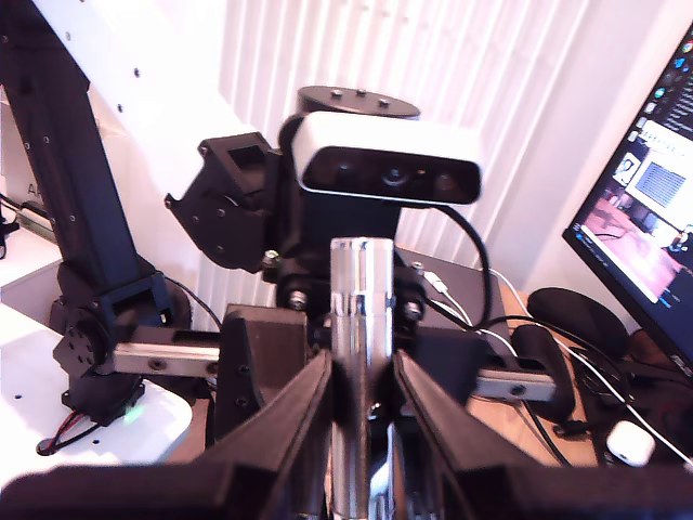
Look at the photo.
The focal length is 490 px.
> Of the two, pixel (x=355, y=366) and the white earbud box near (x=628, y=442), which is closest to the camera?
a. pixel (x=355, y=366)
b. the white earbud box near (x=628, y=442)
a
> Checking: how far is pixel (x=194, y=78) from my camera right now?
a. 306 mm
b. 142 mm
a
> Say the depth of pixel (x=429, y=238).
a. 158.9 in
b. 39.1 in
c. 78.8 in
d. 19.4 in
b
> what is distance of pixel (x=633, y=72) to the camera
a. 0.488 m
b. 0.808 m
b
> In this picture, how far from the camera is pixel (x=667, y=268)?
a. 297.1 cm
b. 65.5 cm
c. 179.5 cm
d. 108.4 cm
b
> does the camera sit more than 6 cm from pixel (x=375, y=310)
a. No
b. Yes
b
